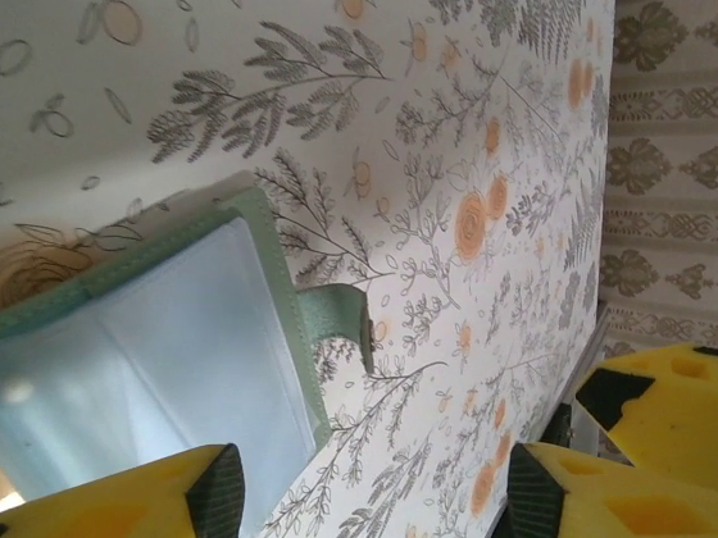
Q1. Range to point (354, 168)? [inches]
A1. 7.5

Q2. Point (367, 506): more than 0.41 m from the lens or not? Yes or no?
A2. No.

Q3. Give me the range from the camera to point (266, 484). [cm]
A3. 15.8

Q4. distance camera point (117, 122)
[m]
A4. 0.117

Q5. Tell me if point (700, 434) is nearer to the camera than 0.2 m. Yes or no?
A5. Yes.

